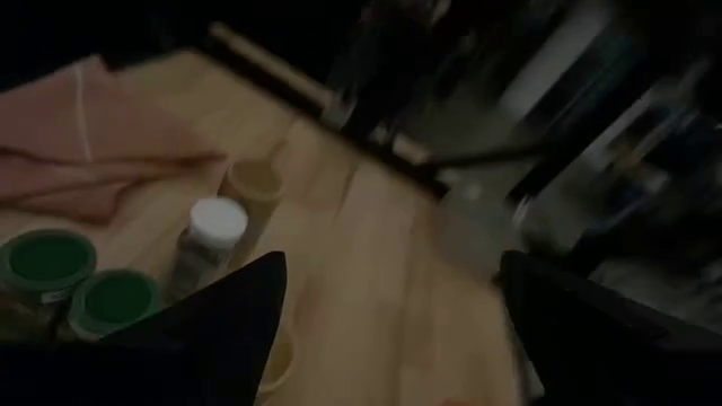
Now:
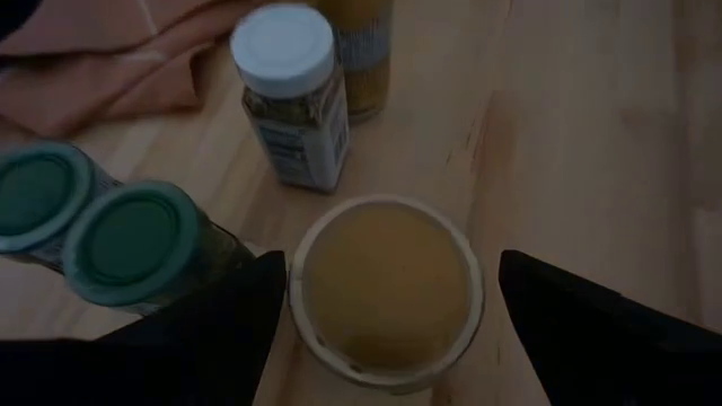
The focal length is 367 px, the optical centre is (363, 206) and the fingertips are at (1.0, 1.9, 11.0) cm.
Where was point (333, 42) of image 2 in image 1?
[246, 227]
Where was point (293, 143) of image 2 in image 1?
[196, 271]
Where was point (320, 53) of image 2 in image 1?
[239, 231]
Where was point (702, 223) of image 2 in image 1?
[405, 375]
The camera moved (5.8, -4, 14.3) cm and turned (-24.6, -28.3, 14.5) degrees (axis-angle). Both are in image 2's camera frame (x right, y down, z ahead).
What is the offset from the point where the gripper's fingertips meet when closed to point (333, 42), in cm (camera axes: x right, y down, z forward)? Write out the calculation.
In image 1: (246, 227)
Lens distortion: small
With the camera's turn undone = (246, 227) rotated by (24.6, 28.3, -14.5) degrees = (419, 69)
Shift in x = 419 - 333 = 86 px
Pixels from centre = 419 - 363 = 56 px
Depth = (focal length × move right - pixels from centre × move ahead) / shift = (367 × 5.8 - 56 × 14.3) / 86 = (2128.6 - 800.8) / 86 = 1327.8 / 86 = 15.4 cm
Right of the camera = (x - centre x) × depth / focal length = (333 - 363) × 15.4 / 367 = -1.3 cm
Down from the camera = (y - centre y) × depth / focal length = (42 - 206) × 15.4 / 367 = -6.9 cm
Offset = (right, down, depth) - fingertips = (-1.3, -6.9, 15.4) - (1.0, 1.9, 11.0) = (-2.3, -8.8, 4.4) cm
Between the fingers? no
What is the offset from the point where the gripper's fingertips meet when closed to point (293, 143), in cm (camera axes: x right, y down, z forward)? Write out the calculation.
In image 1: (196, 271)
Lens distortion: small
With the camera's turn undone = (196, 271) rotated by (24.6, 28.3, -14.5) degrees = (388, 125)
Shift in x = 388 - 293 = 95 px
Pixels from centre = 388 - 363 = 25 px
Depth = (focal length × move right - pixels from centre × move ahead) / shift = (367 × 5.8 - 25 × 14.3) / 95 = (2128.6 - 357.5) / 95 = 1771.1 / 95 = 18.6 cm
Right of the camera = (x - centre x) × depth / focal length = (293 - 363) × 18.6 / 367 = -3.5 cm
Down from the camera = (y - centre y) × depth / focal length = (143 - 206) × 18.6 / 367 = -3.2 cm
Offset = (right, down, depth) - fingertips = (-3.5, -3.2, 18.6) - (1.0, 1.9, 11.0) = (-4.5, -5.1, 7.6) cm
Between the fingers? no
